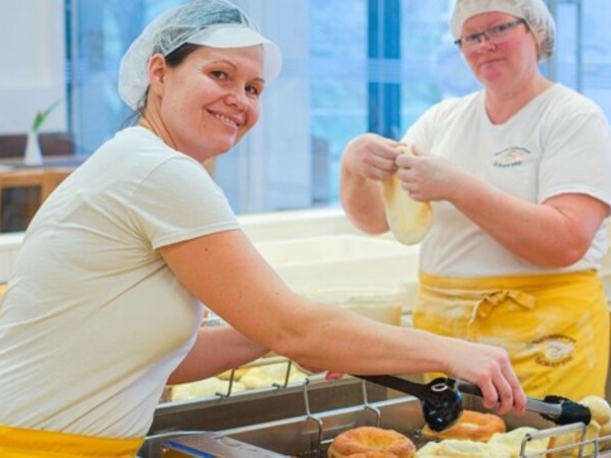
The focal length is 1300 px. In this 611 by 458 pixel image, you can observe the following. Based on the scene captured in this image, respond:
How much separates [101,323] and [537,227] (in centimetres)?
128

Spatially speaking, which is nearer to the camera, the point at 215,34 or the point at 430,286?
the point at 215,34

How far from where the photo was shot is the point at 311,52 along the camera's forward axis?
5708mm

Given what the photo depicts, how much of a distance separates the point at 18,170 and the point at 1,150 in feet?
0.80

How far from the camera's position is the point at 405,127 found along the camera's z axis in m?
6.00

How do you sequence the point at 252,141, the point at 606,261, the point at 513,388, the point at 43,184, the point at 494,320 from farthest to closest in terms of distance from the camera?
the point at 252,141 > the point at 43,184 > the point at 606,261 > the point at 494,320 > the point at 513,388

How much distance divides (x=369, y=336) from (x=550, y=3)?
3397 mm

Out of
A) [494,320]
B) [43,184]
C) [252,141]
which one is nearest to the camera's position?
[494,320]

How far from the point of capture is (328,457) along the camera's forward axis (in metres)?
2.21

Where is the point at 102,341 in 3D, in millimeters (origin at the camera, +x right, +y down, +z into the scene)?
(-292, 163, 1882)

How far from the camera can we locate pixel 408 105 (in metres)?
5.99

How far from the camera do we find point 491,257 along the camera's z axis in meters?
3.03

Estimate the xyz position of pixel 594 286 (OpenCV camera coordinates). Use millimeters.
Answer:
(693, 137, 3112)

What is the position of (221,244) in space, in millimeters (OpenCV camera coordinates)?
(-120, 22, 1858)

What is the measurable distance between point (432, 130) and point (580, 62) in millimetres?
2432

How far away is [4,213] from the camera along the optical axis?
176 inches

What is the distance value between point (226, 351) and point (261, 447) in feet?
0.62

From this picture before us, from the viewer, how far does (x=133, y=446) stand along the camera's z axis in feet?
6.44

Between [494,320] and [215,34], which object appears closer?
[215,34]

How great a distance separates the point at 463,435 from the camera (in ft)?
7.57

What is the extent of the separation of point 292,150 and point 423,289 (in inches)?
102

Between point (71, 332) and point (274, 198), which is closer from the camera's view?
point (71, 332)

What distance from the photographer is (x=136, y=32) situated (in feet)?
16.9
